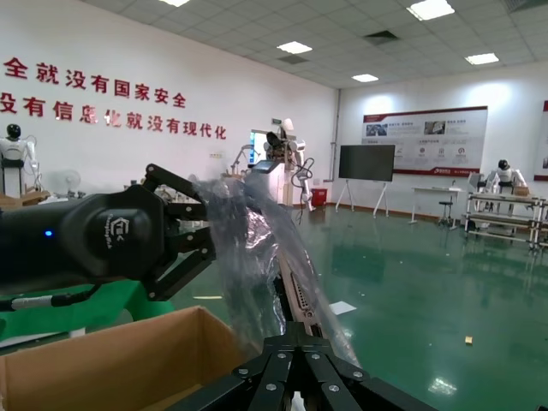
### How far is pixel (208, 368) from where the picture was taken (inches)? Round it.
Around 23 inches.

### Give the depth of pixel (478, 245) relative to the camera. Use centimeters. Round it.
It's roughly 511 centimeters from the lens.

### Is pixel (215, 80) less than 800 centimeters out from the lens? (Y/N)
Y.

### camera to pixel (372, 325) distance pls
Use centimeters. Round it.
Looks like 248 centimeters.

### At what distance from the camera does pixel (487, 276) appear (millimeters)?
Approximately 3744 millimeters.

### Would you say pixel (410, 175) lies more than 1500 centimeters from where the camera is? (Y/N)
N.

